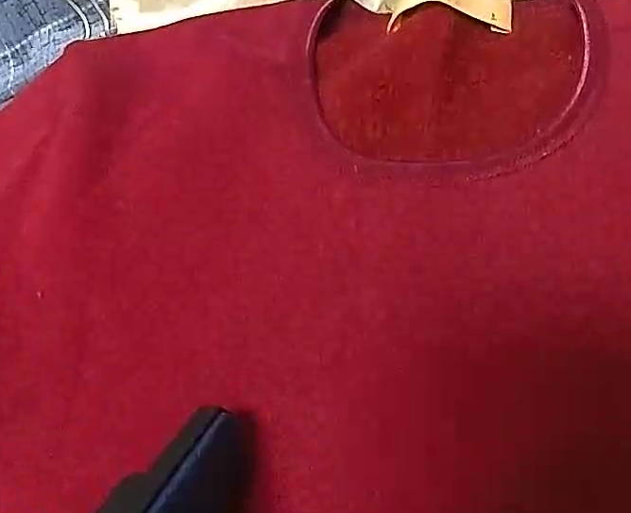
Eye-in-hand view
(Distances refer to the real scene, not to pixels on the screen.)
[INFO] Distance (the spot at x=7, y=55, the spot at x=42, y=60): 4 cm
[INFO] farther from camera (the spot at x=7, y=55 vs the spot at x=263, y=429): The spot at x=7, y=55
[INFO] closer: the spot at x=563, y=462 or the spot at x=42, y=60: The spot at x=563, y=462
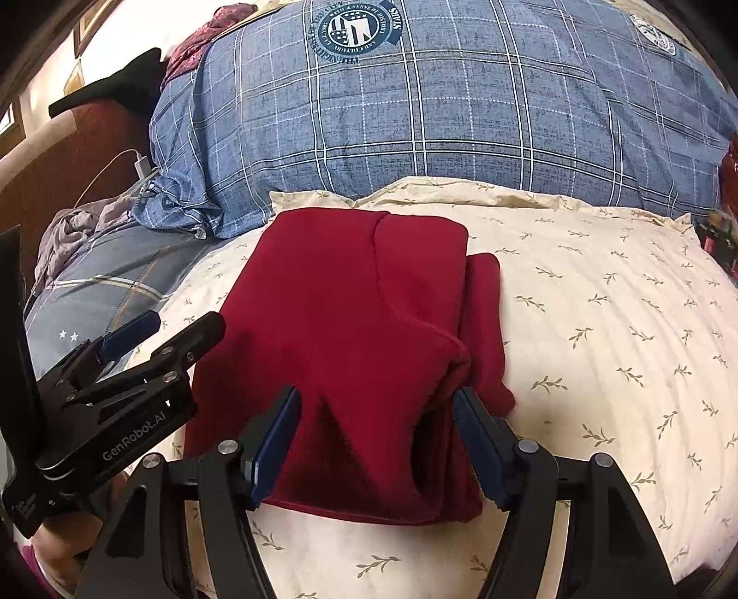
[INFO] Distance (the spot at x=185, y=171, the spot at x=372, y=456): 64 cm
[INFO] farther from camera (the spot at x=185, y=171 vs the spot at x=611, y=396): The spot at x=185, y=171
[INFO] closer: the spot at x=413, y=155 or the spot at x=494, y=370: The spot at x=494, y=370
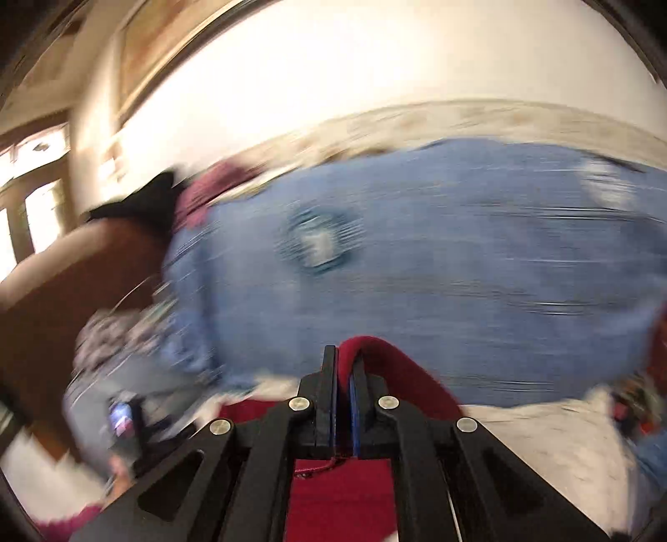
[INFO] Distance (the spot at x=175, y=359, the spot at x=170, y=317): 16 cm
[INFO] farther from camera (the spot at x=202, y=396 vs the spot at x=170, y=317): The spot at x=170, y=317
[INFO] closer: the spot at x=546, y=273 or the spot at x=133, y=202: The spot at x=546, y=273
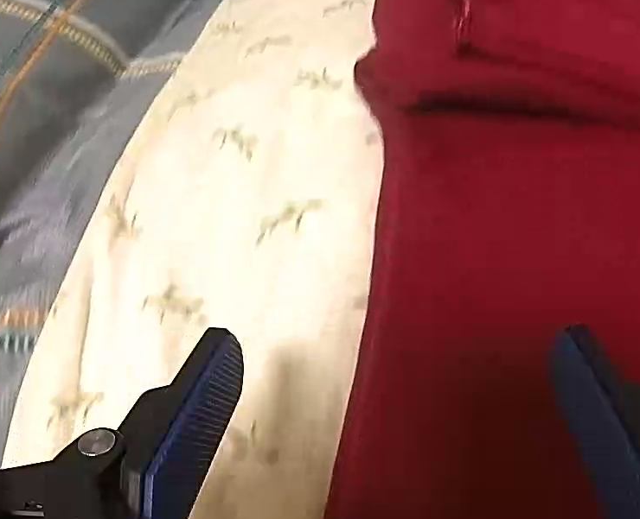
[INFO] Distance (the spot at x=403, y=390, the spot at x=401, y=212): 6 cm
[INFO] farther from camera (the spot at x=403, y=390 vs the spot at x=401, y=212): The spot at x=401, y=212
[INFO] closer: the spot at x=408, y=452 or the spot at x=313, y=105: The spot at x=408, y=452
